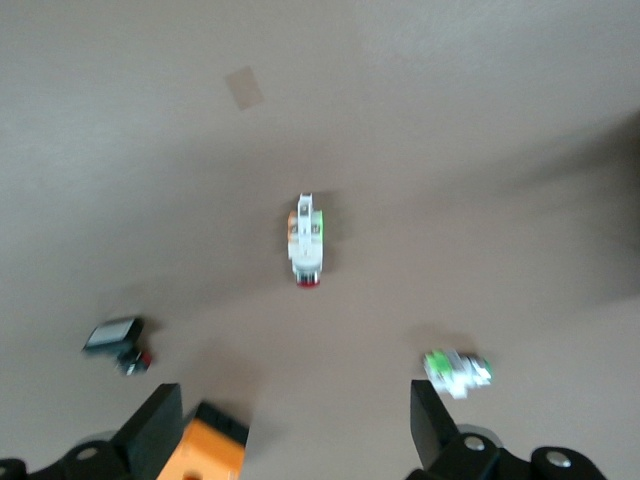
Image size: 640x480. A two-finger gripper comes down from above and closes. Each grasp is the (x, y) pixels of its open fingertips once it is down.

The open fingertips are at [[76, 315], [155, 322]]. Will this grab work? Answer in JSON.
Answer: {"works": false, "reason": "slips"}

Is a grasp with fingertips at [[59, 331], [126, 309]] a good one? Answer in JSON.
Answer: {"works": false, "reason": "misses"}

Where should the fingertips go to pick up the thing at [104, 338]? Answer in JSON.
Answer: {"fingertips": [[79, 326], [156, 336]]}

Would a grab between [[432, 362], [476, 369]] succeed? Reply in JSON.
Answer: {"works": false, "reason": "too_narrow"}

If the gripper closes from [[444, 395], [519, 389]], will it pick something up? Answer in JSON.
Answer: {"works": false, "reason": "misses"}

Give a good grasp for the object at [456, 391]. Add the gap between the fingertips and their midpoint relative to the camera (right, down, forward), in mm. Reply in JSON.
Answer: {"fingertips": [[416, 359], [491, 371]], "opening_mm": 85, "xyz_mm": [141, 130, 415]}

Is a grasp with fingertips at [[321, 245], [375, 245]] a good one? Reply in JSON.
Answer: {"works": false, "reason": "finger_hits_object"}

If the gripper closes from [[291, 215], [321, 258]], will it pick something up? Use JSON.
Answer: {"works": false, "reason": "too_narrow"}

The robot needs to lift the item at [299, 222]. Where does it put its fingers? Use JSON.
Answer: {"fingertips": [[279, 237], [333, 237]]}

